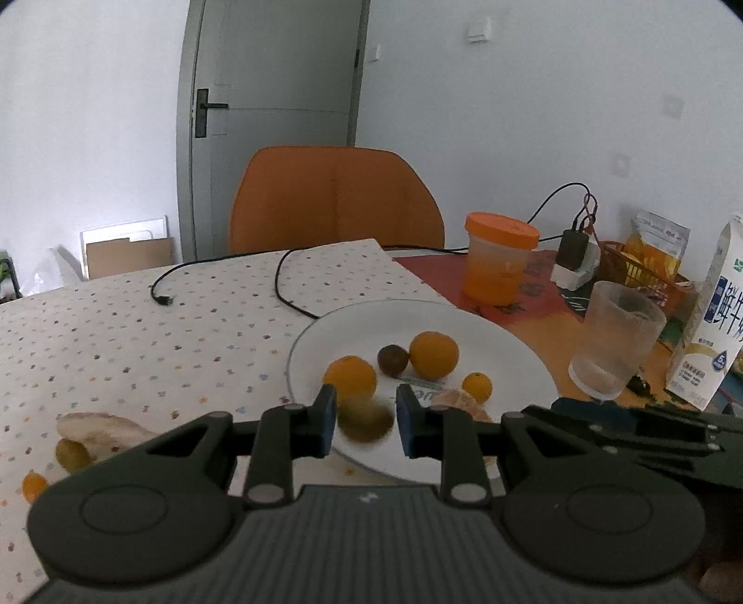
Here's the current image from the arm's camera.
Estimate the distance from the camera to the orange chair. (Unit: inches)
Answer:
29.1
Between the white plate and the grey door, which is nearer the lens?
Answer:
white plate
Can you tell me whether the pale peel or the dotted cloth is closer to the camera?
Answer:
pale peel
I'm about to grab the dark brown fruit. How wide is it? (Unit: inches)
Answer:
1.0
